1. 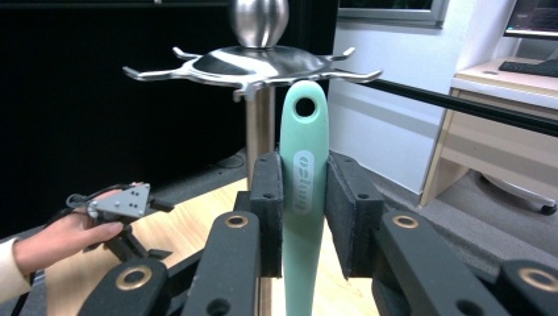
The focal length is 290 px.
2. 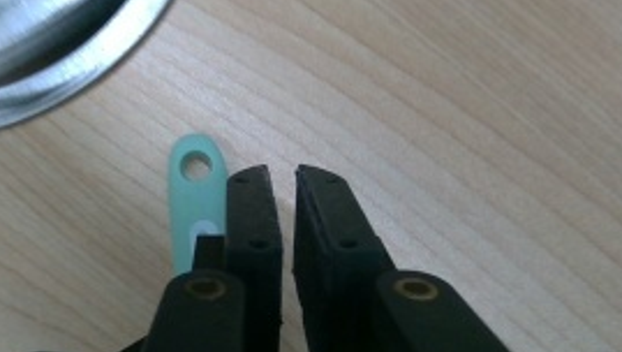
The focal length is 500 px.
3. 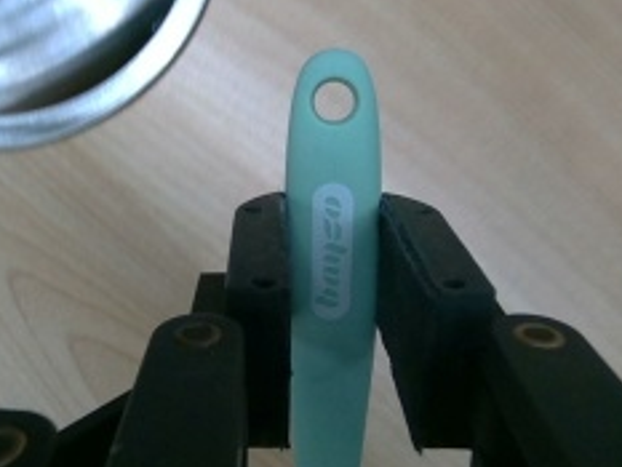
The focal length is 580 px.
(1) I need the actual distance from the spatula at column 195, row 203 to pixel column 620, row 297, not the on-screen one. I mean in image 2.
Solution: 0.4 ft.
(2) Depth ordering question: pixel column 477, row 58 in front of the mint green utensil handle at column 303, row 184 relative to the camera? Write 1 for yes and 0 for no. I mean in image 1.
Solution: 0
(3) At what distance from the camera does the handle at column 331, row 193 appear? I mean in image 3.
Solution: 0.3 ft.
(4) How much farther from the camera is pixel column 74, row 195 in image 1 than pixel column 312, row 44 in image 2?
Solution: 0.9 ft.
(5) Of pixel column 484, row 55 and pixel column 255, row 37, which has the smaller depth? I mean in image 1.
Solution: Pixel column 255, row 37.
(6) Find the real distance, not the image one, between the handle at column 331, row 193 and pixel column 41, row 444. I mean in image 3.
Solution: 0.2 ft.
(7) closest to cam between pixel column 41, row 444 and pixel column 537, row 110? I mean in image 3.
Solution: Pixel column 41, row 444.
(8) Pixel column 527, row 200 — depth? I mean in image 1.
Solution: 5.5 ft.
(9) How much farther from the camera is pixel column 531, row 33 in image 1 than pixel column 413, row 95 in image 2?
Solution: 4.0 ft.
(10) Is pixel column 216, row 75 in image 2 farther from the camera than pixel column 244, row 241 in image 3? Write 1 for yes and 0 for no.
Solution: 1
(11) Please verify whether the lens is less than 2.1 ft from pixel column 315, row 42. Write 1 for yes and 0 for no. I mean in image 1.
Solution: 0
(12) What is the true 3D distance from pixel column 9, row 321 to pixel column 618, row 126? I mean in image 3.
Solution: 0.7 ft.
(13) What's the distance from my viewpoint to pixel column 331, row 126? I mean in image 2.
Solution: 0.4 ft.
